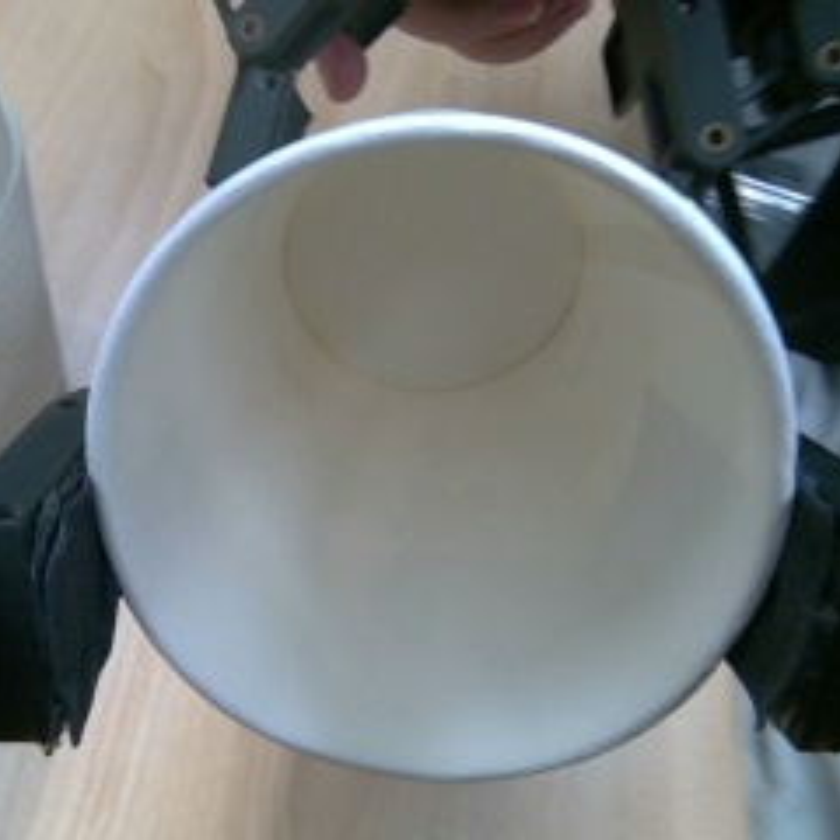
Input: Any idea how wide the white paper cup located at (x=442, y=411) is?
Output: 6.9 centimeters
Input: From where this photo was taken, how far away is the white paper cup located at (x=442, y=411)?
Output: 14.8 centimeters
